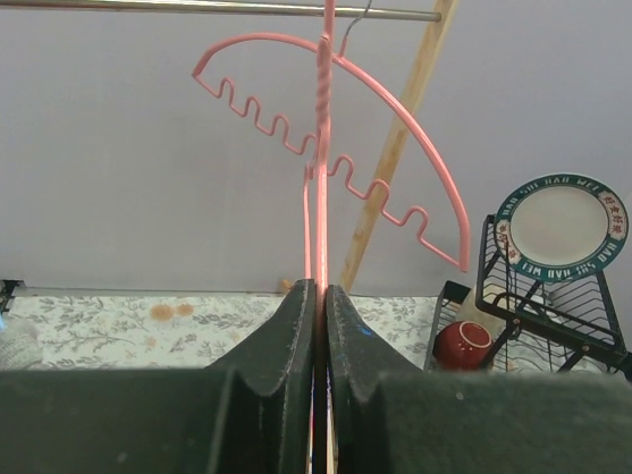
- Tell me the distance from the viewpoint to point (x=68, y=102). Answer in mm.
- about 624 mm
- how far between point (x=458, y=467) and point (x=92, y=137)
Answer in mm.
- about 736 mm
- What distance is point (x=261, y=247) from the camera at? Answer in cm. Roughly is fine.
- about 84 cm
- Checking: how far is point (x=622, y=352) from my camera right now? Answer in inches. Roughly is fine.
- about 23 in
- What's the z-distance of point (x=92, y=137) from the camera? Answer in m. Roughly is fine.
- about 0.66 m
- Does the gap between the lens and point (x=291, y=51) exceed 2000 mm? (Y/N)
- N
